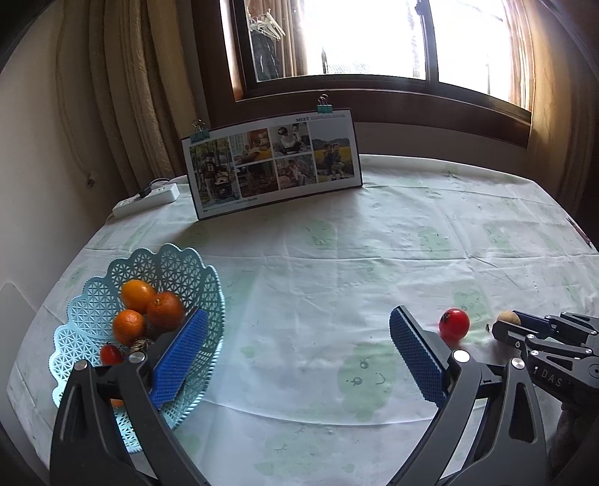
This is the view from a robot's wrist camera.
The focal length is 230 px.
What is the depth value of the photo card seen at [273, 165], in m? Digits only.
0.358
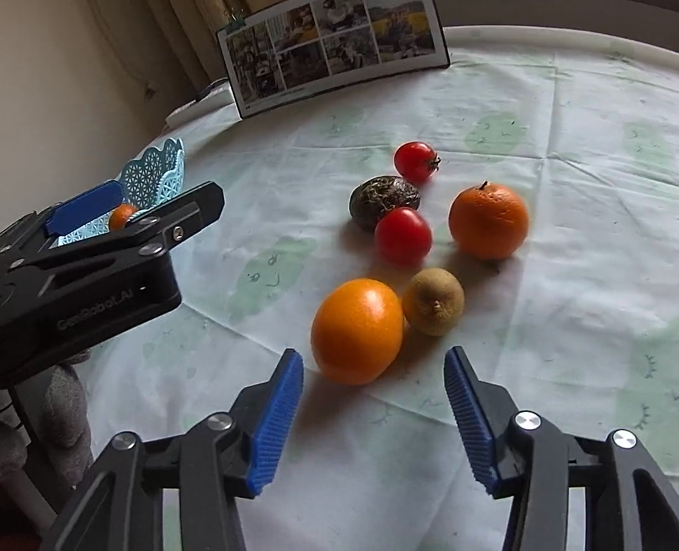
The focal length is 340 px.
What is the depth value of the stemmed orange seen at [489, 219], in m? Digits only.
0.139
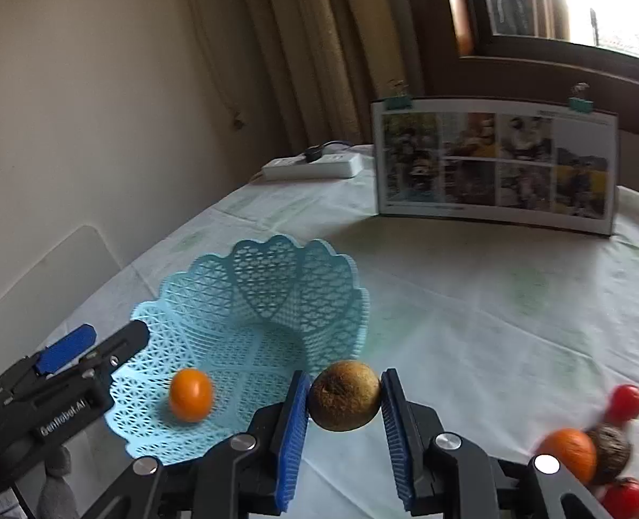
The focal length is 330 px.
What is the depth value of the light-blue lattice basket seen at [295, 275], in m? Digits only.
0.292
